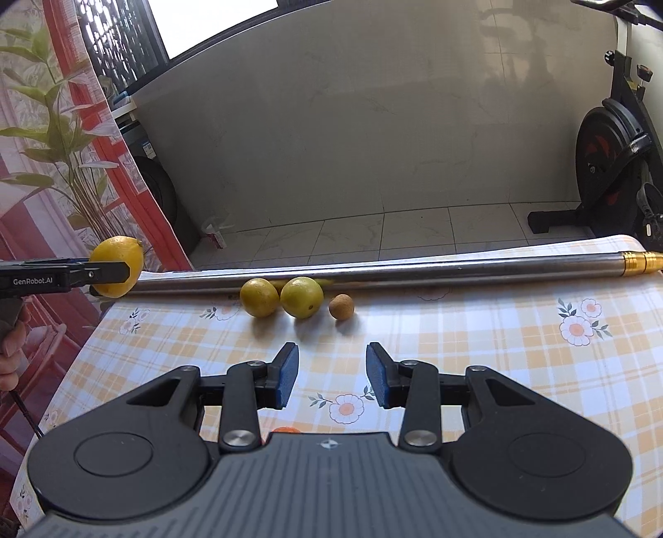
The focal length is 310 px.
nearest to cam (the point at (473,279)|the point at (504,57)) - The point at (473,279)
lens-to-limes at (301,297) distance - 33.6 cm
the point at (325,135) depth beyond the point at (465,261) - 90.1 cm
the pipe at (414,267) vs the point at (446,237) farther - The point at (446,237)
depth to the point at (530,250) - 33.2 cm
